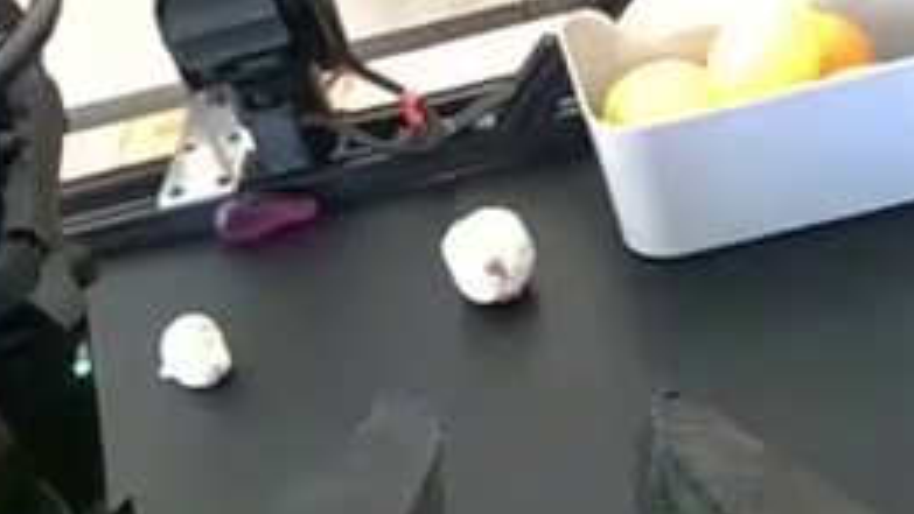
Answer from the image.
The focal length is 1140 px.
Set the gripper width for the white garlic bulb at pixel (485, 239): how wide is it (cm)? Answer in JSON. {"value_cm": 4}
